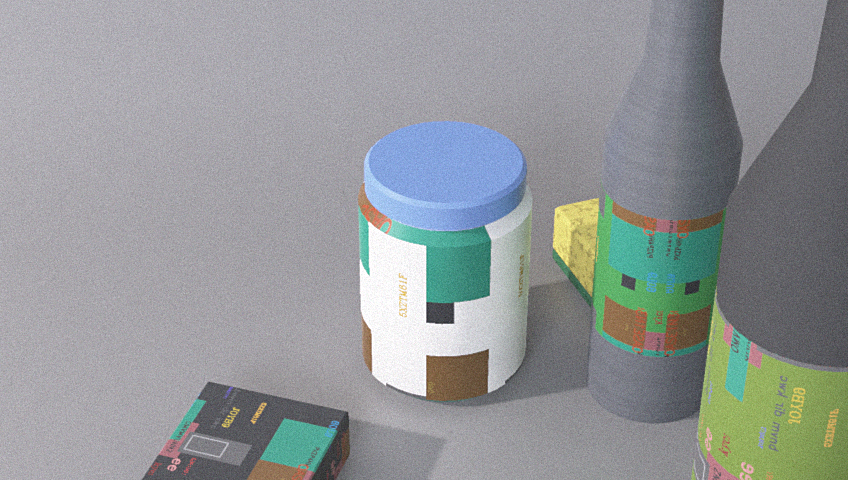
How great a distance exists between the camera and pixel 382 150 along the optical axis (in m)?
0.733

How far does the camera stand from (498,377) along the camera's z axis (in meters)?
0.759

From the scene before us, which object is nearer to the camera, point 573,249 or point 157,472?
point 157,472

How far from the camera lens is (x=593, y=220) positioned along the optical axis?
2.728ft

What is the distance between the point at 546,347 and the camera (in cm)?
79.8

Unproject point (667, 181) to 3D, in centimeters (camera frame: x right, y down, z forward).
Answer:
(10.3, -2.5, 67.5)

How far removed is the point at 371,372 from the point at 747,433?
0.782 ft

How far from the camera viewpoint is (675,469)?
28.55 inches

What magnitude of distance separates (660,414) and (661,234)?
0.102 m

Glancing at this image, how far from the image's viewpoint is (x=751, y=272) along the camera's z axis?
0.548 meters

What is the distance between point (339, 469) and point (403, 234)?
0.110 meters

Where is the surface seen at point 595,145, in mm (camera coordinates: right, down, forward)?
(102, -56, 956)

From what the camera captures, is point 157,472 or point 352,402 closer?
point 157,472

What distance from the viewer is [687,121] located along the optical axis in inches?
26.24

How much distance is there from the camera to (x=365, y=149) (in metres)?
0.952

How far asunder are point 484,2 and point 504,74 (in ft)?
0.340

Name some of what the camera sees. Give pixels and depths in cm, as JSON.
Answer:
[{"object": "jar", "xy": [444, 260], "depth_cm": 70.9}]

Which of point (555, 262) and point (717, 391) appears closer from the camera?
point (717, 391)
